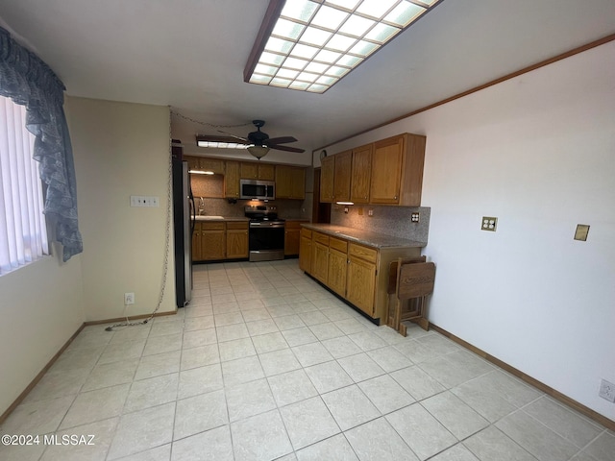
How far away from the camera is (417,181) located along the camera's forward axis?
277 centimetres

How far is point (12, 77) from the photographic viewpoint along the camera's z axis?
4.64ft

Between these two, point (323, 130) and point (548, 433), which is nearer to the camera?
point (548, 433)

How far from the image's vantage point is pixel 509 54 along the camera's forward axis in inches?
67.1

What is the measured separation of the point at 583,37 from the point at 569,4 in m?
0.45

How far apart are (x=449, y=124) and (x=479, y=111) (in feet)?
0.97

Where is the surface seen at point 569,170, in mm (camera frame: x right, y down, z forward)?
(1771, -406, 1685)

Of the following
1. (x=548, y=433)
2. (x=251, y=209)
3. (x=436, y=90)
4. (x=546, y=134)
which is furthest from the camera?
(x=251, y=209)

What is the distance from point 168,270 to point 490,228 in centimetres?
330

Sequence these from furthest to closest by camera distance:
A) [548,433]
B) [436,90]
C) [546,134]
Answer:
1. [436,90]
2. [546,134]
3. [548,433]

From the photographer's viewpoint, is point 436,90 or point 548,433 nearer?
point 548,433

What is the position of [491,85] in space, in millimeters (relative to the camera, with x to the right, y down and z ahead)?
(1554, -1221, 2104)

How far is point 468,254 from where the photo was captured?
7.68ft

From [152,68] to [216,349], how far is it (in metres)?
2.38

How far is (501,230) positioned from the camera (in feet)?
6.82

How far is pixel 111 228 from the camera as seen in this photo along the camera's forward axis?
8.51 ft

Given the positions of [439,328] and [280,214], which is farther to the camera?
[280,214]

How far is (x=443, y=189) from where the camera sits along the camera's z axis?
2.55 m

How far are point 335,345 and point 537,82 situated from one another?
2.65m

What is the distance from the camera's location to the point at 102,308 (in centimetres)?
264

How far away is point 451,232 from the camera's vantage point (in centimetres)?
249

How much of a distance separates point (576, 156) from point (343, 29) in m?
1.73

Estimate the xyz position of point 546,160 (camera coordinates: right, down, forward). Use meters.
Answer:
(1.72, -0.50, 1.80)
